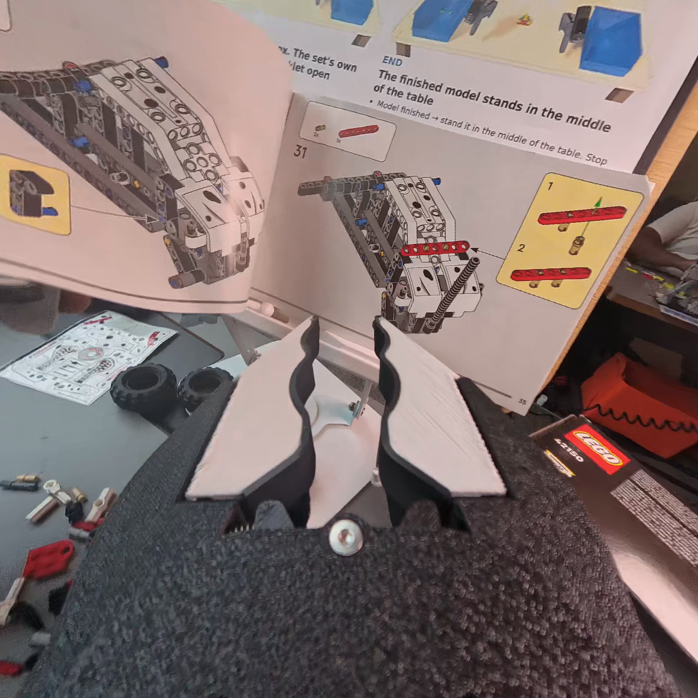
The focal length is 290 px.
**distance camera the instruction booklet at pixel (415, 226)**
approx. 165 mm

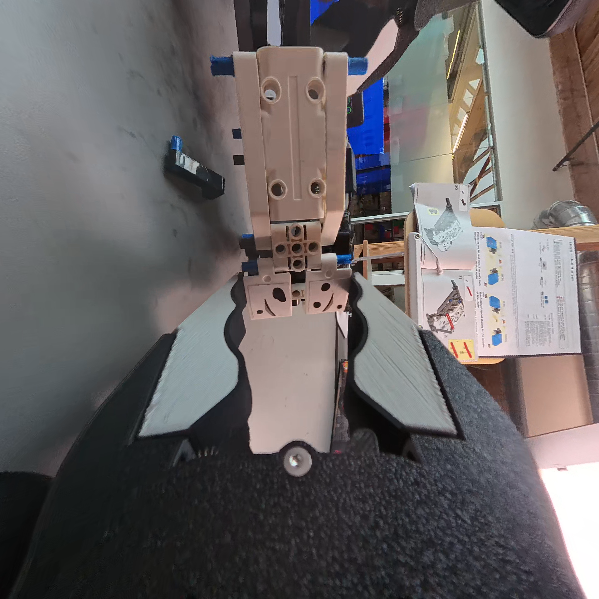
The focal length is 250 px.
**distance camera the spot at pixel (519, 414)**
approx. 3325 mm

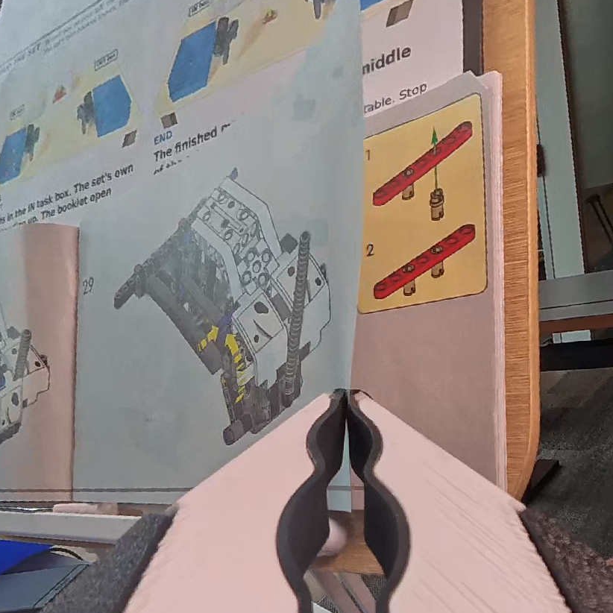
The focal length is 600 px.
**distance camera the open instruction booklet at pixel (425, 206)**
approx. 192 mm

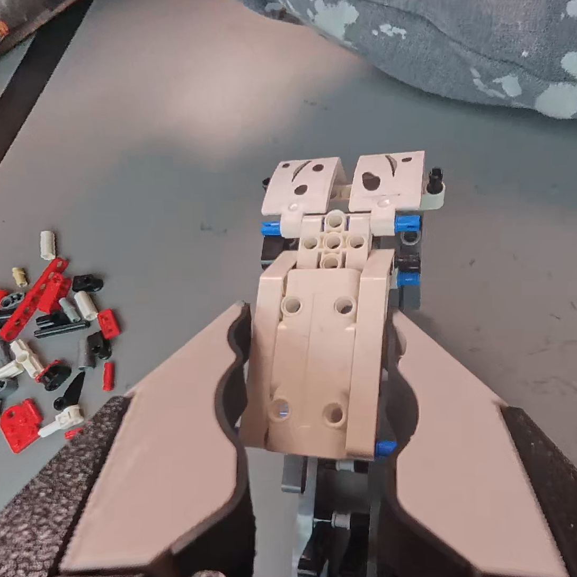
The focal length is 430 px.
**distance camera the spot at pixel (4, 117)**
approx. 335 mm

